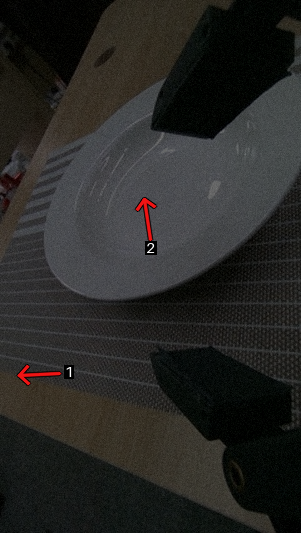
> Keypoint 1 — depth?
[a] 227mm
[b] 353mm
[a]
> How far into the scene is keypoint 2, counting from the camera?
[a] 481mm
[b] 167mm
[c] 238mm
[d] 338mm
[c]
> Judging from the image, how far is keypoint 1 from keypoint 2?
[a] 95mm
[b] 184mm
[b]
